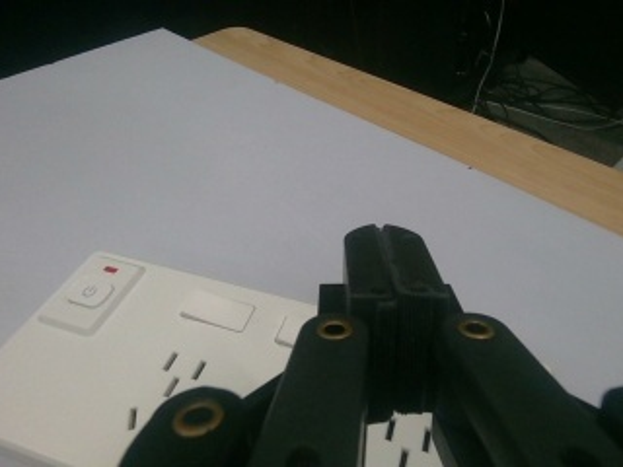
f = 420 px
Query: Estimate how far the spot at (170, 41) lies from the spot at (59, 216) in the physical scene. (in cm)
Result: About 27.7 cm apart.
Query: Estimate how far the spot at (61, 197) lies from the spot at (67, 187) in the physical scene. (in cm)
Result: About 1.0 cm apart.
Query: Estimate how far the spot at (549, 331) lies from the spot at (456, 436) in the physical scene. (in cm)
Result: About 15.4 cm apart.
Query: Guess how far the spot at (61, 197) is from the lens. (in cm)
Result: The depth is 28.1 cm.
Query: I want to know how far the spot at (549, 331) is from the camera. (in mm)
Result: 194 mm from the camera.
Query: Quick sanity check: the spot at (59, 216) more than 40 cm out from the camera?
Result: no
